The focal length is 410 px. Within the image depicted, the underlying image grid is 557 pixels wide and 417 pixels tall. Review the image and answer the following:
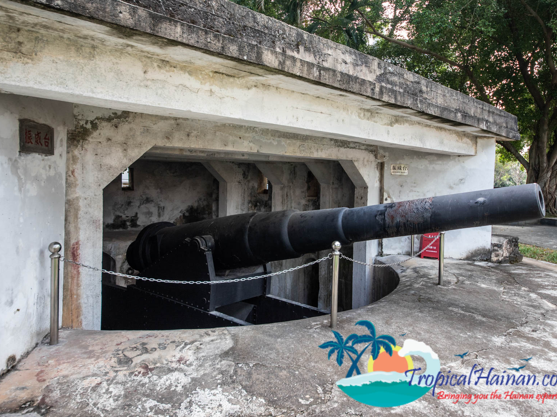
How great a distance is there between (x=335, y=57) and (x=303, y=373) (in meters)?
2.64

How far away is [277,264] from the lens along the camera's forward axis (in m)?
9.87

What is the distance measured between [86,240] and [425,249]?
4.69 meters

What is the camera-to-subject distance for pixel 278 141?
17.1 feet

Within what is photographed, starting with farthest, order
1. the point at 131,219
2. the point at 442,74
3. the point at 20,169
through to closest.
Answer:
1. the point at 442,74
2. the point at 131,219
3. the point at 20,169

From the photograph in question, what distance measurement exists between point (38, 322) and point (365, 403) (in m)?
2.31

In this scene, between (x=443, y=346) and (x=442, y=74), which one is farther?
(x=442, y=74)

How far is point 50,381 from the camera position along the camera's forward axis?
2348 mm

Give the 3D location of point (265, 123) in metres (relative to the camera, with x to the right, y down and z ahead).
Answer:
(-0.11, -0.72, 3.46)

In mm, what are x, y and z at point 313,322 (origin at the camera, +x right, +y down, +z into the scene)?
(295, 963, 3467)

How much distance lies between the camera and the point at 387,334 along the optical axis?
322 centimetres

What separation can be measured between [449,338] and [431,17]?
341 inches

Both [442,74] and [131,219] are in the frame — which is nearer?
[131,219]

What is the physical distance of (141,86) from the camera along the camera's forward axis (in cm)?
267

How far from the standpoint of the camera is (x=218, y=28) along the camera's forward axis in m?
2.70

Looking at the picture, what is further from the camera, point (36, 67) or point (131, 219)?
point (131, 219)

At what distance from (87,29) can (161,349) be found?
6.74 ft

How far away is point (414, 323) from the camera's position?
3.55m

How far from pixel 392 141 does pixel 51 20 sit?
3774mm

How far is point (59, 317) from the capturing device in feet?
11.1

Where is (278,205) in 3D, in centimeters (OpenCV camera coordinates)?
(0, -7, 920)

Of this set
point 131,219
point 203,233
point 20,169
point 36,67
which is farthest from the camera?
point 131,219

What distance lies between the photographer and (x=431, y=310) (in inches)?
156
